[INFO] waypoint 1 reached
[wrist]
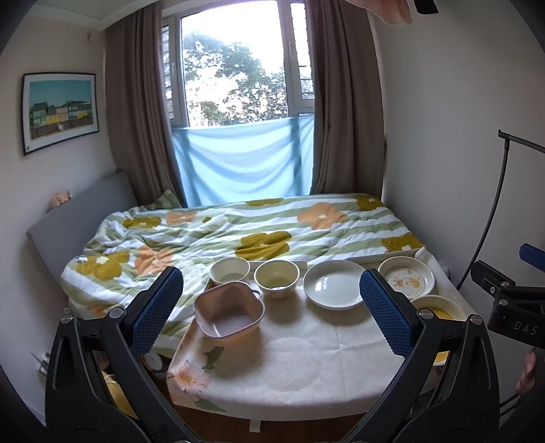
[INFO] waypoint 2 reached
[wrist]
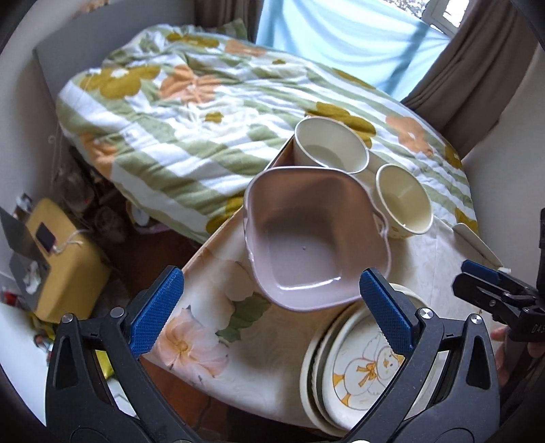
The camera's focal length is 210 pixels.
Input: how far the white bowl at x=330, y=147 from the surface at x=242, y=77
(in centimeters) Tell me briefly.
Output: Close to 61.8 cm.
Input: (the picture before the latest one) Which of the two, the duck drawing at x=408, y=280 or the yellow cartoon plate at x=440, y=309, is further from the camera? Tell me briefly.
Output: My answer is the duck drawing.
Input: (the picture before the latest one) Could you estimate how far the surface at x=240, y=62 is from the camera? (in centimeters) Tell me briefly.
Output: About 134.5 cm from the camera.
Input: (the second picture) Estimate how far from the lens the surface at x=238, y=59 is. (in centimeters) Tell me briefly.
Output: Close to 73.3 cm.
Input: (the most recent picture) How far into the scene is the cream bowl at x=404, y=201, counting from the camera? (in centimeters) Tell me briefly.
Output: I'd estimate 28.2 cm.
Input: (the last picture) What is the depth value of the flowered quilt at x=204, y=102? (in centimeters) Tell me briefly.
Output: Its depth is about 61.6 cm.
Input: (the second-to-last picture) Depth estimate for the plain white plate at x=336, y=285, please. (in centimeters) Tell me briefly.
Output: Somewhere near 50.1 cm.
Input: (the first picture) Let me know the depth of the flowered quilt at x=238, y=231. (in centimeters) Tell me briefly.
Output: About 114.7 cm from the camera.
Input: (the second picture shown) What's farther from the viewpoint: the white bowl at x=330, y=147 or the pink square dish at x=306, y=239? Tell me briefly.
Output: The white bowl, I'd say.
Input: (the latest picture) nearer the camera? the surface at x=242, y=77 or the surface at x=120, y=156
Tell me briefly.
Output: The surface at x=120, y=156 is closest.
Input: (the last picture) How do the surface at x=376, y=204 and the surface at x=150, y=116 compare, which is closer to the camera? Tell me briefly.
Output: That would be the surface at x=376, y=204.
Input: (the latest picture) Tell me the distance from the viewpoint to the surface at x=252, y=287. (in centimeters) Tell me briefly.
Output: It's about 20.6 cm away.
